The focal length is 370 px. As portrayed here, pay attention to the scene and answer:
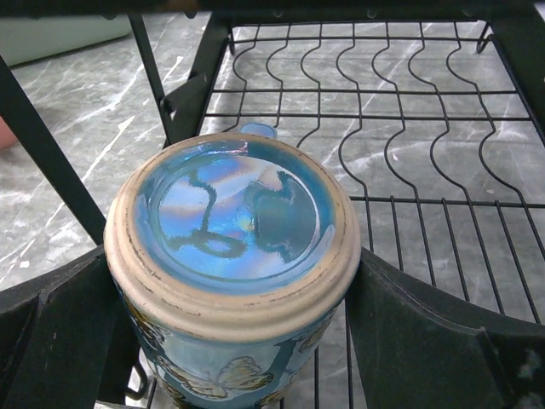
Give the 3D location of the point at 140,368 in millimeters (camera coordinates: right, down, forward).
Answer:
(-80, 99, 217)

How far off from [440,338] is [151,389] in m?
0.198

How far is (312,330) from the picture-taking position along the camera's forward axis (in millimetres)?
108

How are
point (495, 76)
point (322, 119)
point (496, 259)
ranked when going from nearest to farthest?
point (496, 259) → point (322, 119) → point (495, 76)

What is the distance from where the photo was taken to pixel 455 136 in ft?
1.118

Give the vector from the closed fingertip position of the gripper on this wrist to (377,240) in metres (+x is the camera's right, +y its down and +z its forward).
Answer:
(0.093, 0.009, 0.129)

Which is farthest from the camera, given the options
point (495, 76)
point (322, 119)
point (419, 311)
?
point (495, 76)

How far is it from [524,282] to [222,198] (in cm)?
23.2

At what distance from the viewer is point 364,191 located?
304mm

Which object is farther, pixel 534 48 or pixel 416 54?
pixel 416 54

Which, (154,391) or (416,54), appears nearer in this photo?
(154,391)

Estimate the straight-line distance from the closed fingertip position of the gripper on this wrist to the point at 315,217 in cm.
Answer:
4.3

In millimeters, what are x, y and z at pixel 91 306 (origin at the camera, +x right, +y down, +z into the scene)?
(-54, 31, 107)

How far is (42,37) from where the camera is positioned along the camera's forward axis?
41.5cm

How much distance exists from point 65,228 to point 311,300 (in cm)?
26.1

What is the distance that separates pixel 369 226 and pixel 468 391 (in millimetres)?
223

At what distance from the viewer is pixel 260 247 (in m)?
0.110

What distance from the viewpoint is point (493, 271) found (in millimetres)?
261

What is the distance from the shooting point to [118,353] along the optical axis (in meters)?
0.182

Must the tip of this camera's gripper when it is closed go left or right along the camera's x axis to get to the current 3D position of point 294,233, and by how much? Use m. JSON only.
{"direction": "right", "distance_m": 0.022}

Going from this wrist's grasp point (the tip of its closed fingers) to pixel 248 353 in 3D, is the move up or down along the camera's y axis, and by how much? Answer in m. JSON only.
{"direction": "down", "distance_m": 0.023}

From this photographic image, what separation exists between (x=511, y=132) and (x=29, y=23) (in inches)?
20.17

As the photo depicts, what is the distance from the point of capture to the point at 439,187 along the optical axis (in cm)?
30.6

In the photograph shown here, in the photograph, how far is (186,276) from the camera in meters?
0.101

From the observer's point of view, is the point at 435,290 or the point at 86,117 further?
the point at 86,117

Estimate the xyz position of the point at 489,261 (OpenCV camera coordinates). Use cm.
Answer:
(15.0, 3.9, 26.6)

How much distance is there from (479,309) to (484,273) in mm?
202
